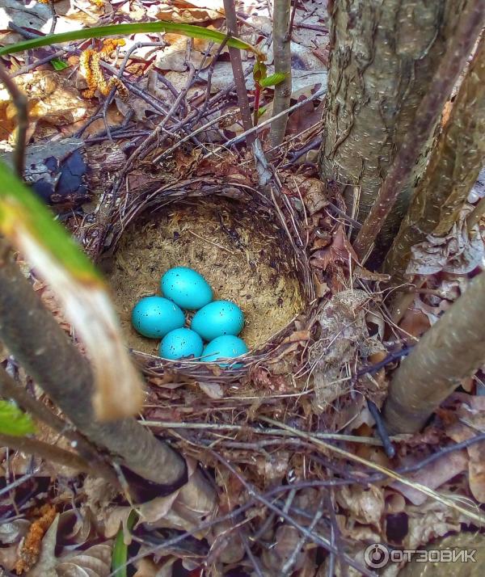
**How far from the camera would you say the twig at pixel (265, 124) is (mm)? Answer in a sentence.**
The depth is 313 millimetres.

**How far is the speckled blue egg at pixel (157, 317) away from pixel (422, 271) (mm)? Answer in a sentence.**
My estimate is 126 millimetres.

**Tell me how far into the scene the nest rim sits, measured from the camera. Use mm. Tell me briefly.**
About 331 millimetres.

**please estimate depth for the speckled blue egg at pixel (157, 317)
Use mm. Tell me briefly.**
325 millimetres or so.

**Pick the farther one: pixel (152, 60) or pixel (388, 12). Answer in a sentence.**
It would be pixel (152, 60).

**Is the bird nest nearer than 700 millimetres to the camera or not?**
yes

